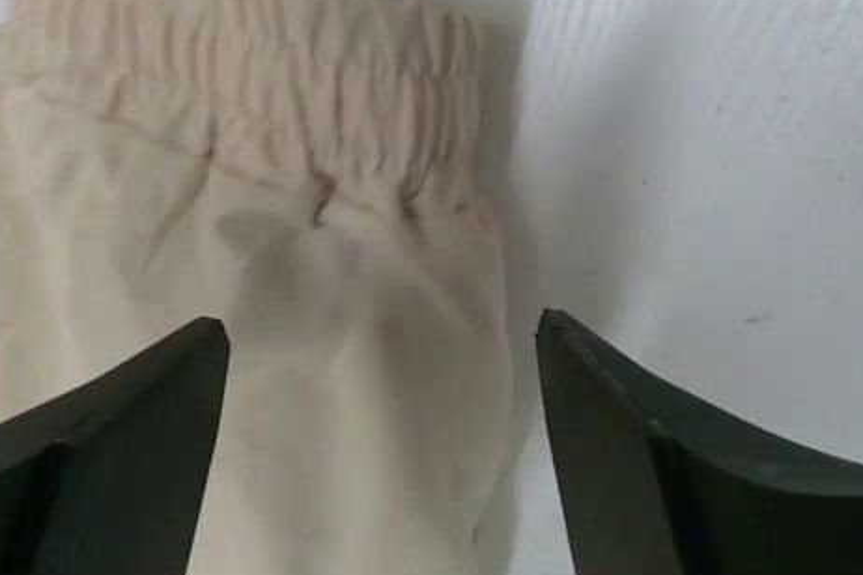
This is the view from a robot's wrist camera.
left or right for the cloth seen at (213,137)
Left.
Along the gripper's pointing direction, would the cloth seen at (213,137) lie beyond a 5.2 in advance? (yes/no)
No.
